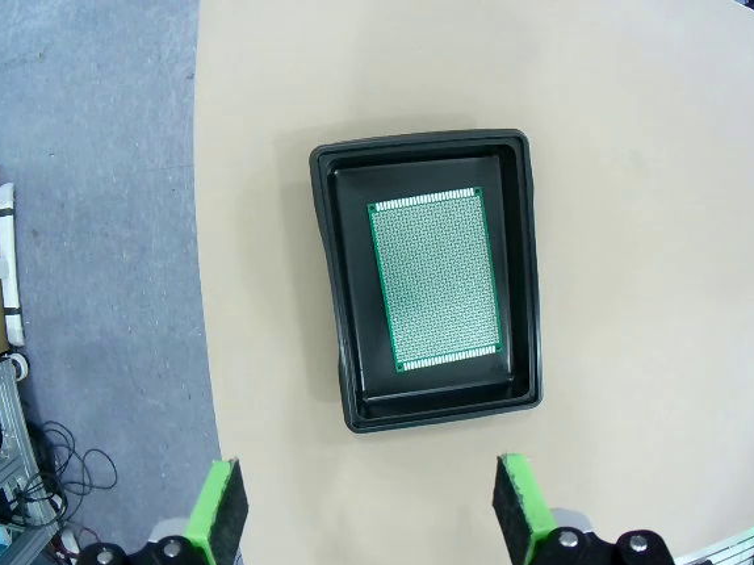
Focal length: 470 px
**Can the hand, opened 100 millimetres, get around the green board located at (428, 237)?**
yes

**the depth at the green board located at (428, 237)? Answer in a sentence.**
Along the camera's viewing axis, the green board located at (428, 237) is 319 millimetres out.

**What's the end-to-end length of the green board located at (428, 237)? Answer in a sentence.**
Based on the photo, the length of the green board located at (428, 237) is estimated at 118 millimetres.

